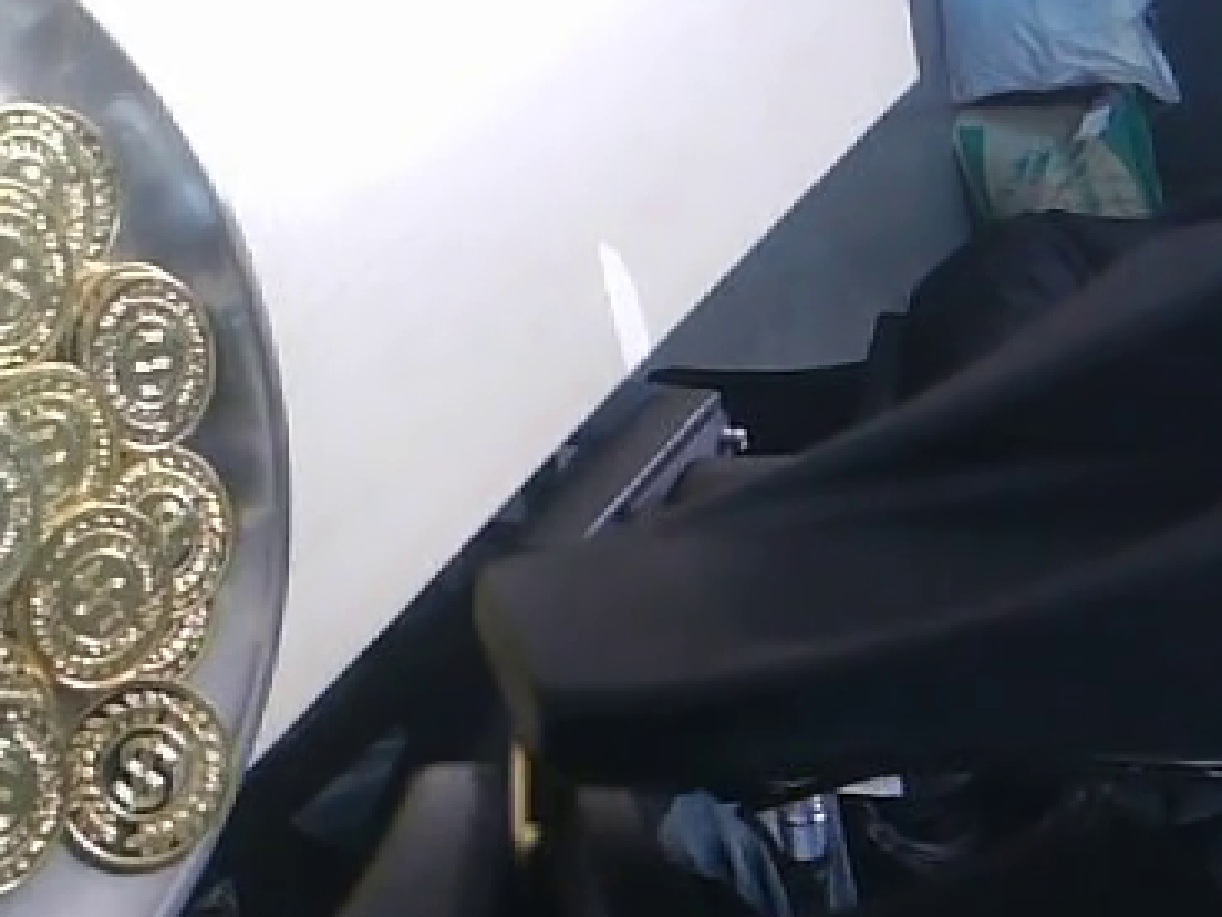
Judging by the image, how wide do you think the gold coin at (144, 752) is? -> 3.1 centimeters
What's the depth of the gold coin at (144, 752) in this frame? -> 31.0 centimeters
